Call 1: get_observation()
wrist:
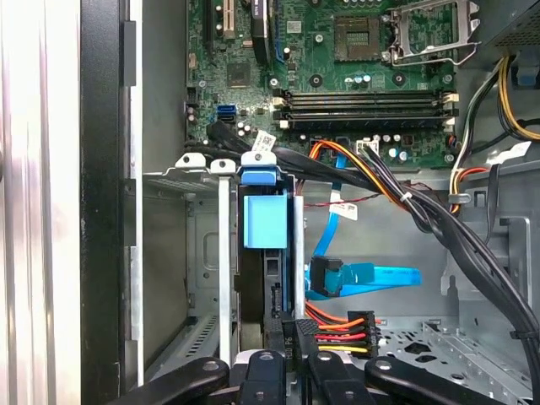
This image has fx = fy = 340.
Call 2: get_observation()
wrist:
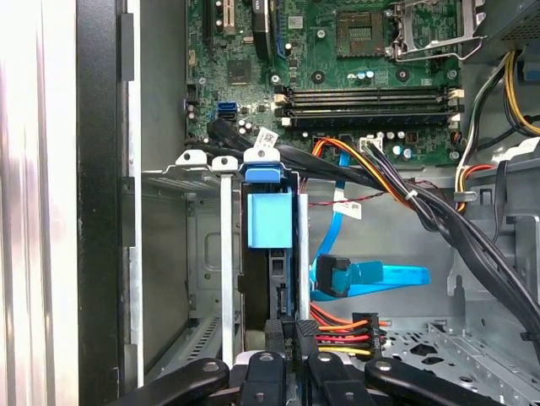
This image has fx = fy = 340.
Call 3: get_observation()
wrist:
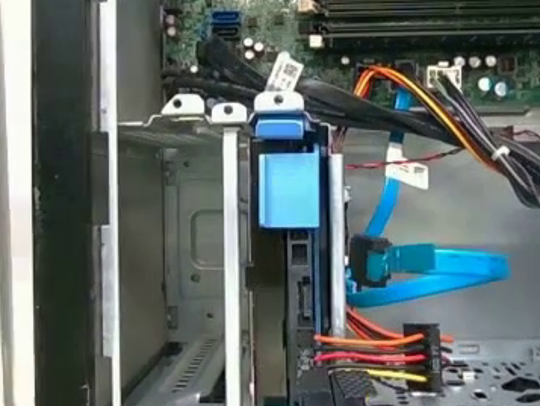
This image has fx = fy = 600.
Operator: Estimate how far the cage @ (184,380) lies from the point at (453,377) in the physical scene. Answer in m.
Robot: 0.149 m
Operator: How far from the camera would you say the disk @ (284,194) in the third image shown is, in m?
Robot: That's 0.214 m.
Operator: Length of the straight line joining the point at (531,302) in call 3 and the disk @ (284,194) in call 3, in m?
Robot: Approximately 0.225 m.
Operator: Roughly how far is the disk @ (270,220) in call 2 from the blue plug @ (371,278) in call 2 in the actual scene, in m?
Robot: ~0.073 m
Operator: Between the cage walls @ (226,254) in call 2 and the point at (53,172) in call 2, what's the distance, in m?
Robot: My estimate is 0.264 m.
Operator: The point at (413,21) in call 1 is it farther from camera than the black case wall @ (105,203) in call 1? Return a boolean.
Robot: True
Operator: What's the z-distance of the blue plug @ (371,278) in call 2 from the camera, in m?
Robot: The camera is 0.191 m from the blue plug @ (371,278) in call 2.
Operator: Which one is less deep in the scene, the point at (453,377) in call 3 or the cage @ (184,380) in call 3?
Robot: That's the cage @ (184,380) in call 3.
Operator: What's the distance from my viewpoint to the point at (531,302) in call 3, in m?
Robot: The depth is 0.365 m.
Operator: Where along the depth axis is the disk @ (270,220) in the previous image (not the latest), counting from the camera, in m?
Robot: 0.161 m.
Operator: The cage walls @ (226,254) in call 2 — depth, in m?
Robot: I'd estimate 0.167 m.
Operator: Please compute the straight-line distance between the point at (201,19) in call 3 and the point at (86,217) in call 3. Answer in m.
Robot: Approximately 0.191 m.
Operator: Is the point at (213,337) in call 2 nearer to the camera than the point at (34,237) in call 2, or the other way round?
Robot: The point at (213,337) in call 2 is closer to the camera.
